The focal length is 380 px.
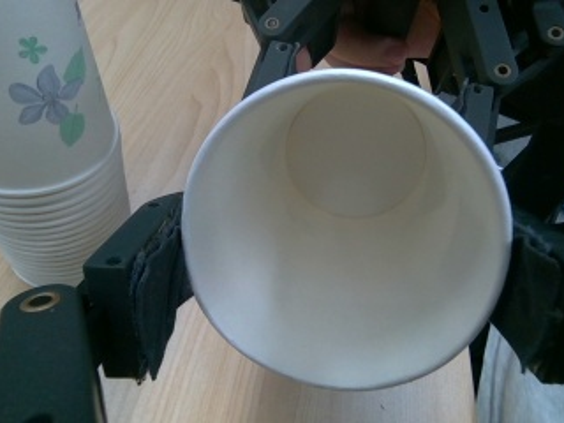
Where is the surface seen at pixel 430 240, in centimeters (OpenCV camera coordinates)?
(4.1, 0.8, 10.4)

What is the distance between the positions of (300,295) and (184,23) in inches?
16.05

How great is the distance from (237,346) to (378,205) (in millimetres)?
80

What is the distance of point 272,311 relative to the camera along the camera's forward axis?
0.320 feet

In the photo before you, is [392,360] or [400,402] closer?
[392,360]

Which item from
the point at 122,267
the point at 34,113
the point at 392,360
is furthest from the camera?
the point at 34,113

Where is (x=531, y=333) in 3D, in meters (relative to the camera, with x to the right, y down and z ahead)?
(0.048, 0.024, 0.073)

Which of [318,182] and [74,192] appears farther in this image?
[74,192]

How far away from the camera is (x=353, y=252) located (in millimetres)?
126

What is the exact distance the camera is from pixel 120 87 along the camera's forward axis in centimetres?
34.0

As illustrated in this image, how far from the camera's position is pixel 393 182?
0.136 m

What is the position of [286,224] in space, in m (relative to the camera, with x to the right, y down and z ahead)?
(0.002, 0.004, 0.128)

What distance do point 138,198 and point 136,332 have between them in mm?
221

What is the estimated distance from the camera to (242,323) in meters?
0.091

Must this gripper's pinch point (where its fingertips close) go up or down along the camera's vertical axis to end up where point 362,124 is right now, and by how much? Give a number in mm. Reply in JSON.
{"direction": "up", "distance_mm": 36}

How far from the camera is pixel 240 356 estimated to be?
22.7cm

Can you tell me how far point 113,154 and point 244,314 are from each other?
0.122 meters

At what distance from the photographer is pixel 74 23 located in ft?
0.436

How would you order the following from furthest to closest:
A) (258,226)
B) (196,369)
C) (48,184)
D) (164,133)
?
1. (164,133)
2. (196,369)
3. (48,184)
4. (258,226)

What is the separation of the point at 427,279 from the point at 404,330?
0.58 inches

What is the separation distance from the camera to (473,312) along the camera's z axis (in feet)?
0.272

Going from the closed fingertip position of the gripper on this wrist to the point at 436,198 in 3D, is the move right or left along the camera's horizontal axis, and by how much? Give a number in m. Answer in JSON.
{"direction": "right", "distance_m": 0.034}

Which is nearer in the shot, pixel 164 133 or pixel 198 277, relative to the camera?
pixel 198 277

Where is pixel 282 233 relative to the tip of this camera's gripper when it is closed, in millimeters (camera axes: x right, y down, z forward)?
(-10, -1, 10)

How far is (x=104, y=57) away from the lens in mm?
360

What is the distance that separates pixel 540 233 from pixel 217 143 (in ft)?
0.226

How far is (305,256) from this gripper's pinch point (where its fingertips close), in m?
0.010
